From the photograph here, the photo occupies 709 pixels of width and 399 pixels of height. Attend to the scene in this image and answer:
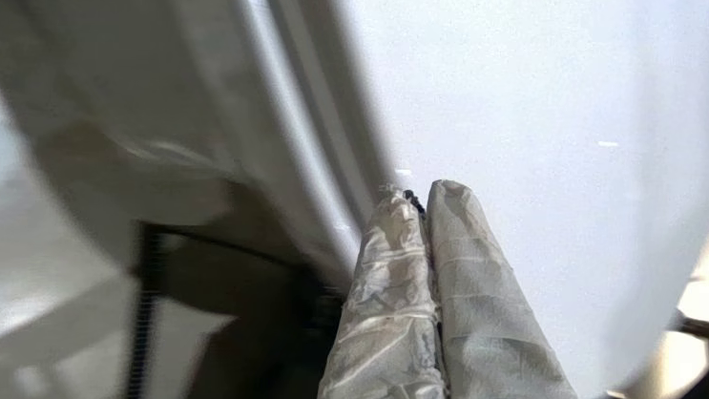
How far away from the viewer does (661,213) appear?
14.78 inches

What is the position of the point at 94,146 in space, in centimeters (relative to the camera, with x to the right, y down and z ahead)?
(-25.6, -5.1, 62.3)

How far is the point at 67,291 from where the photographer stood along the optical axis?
602 millimetres

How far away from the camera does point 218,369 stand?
689mm

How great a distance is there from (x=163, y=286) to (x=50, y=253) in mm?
112

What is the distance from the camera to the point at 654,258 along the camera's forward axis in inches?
14.77

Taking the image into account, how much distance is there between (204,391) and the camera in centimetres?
68.0

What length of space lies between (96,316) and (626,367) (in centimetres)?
48.5

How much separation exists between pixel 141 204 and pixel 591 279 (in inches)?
18.01

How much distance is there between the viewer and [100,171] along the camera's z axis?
2.058 ft

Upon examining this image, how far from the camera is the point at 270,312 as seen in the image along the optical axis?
2.357 feet

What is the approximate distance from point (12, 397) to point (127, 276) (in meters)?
0.150

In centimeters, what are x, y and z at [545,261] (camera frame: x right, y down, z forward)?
(9.3, 3.0, 30.8)

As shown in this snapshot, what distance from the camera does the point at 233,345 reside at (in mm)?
696

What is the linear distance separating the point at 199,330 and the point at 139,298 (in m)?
0.074

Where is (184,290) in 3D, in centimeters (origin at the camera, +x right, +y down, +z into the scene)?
(-18.1, 9.7, 66.2)

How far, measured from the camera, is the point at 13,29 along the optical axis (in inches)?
23.10
